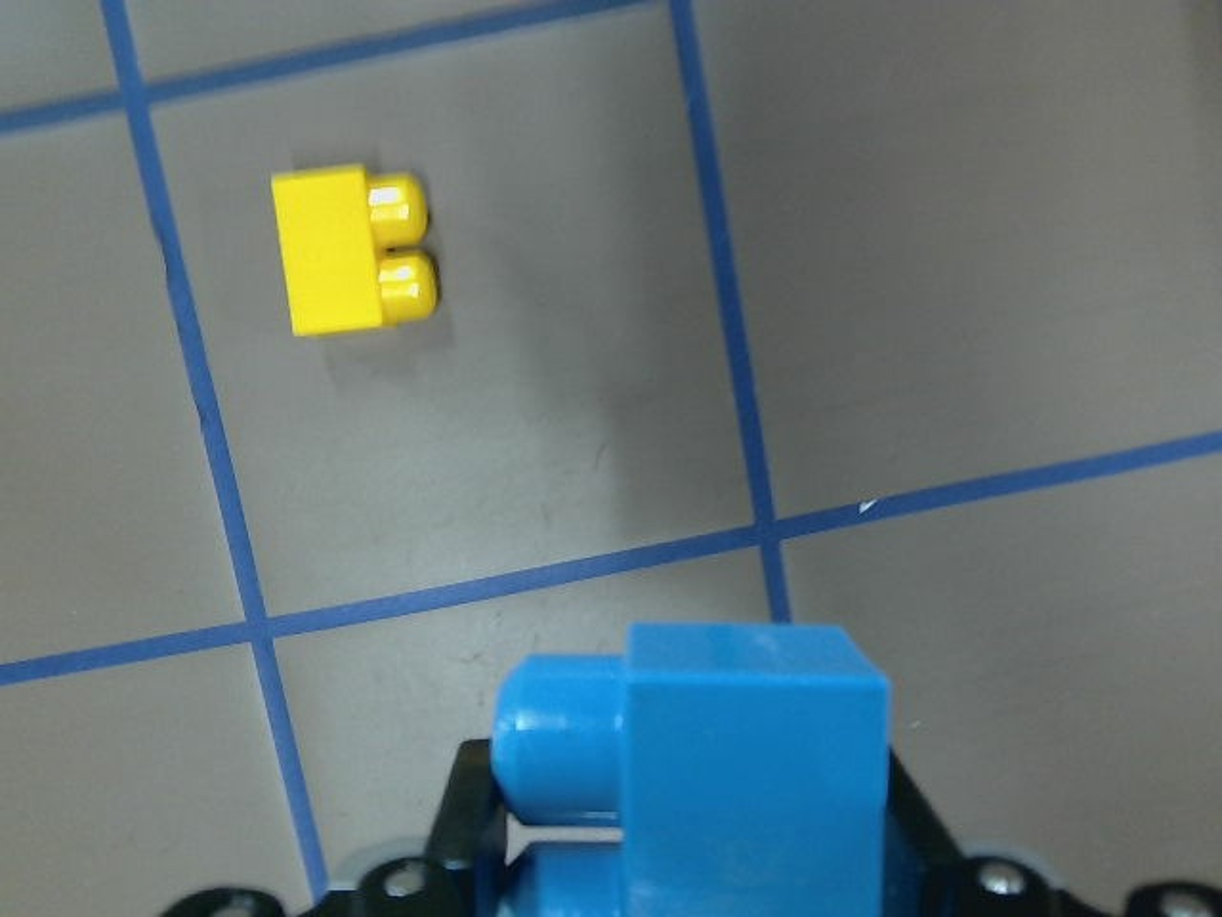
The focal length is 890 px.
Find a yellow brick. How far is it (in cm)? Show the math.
Location: (354, 249)
Edges: (345, 167), (368, 328)
Apparent span = √((368 - 345)² + (328 - 167)²) = 163 px
True span ≈ 6.7 cm
Depth = focal length · true span / apparent span = 890 · 6.7 / 163 = 36.6 cm
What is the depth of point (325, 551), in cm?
41.8
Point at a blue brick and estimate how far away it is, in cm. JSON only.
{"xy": [743, 765], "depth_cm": 12.4}
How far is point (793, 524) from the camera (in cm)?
42.2
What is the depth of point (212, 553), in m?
0.42
